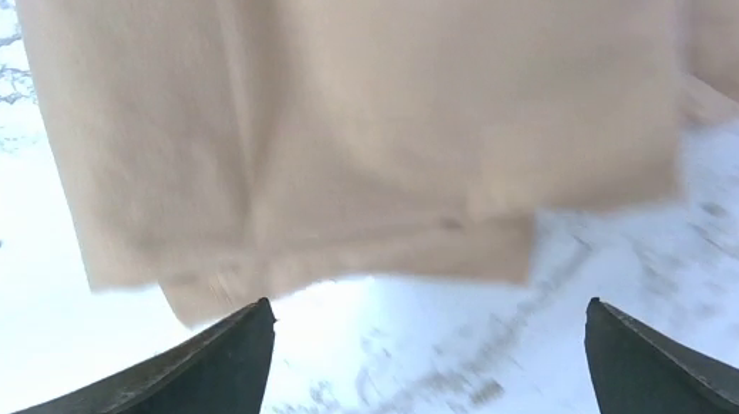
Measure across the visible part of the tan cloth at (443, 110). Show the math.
Physical size ≈ 23.3 cm
Edge pixels: (42, 110), (738, 110)
Size in the image = 738 - 42 = 696 px
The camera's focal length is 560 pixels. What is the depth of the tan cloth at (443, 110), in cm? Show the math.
Depth = focal length · physical size / size in the image = 560 · 23.3 / 696 = 18.7 cm
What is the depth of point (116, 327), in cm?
22.3
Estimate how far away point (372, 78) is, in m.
0.18
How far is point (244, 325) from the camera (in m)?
0.13
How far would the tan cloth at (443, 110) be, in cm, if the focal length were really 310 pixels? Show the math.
Depth = focal length · physical size / size in the image = 310 · 23.3 / 696 = 10.4 cm
